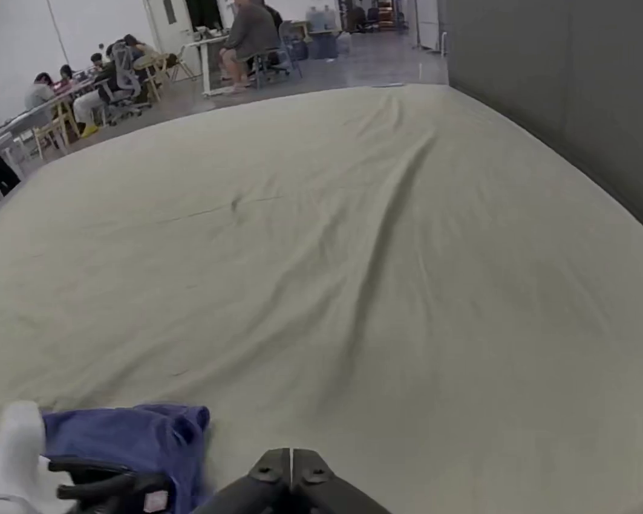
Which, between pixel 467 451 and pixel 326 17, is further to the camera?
pixel 326 17

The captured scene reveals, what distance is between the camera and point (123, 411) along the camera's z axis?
280 millimetres

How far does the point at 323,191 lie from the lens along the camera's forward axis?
0.633 metres

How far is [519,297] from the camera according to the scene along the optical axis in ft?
1.285

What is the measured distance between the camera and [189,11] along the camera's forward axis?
207.75 inches

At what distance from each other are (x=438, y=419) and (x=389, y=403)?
5.0cm

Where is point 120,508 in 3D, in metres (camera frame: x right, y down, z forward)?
(-0.152, 0.189, 0.182)

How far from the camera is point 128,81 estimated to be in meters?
3.797

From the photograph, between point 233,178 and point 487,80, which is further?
point 487,80

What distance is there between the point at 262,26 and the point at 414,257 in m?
4.088

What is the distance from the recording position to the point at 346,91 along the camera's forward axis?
1.270 m

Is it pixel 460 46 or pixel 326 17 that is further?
pixel 326 17

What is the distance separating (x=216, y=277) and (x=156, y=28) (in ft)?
24.030

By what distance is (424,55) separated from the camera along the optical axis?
5.452 m

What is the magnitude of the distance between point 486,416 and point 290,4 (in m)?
7.271

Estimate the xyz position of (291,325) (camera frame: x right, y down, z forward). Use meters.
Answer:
(-0.035, 0.079, 0.392)

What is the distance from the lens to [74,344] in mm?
397

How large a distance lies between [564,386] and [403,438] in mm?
190

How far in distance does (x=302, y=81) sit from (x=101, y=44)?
4.687 m

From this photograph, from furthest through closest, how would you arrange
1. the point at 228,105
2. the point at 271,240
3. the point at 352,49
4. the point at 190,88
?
the point at 352,49
the point at 190,88
the point at 228,105
the point at 271,240

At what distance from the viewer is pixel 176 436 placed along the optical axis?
10.49 inches

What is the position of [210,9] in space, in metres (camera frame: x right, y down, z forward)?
(-1.950, -4.845, 5.340)

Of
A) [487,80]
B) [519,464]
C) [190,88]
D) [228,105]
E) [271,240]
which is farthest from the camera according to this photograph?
[190,88]
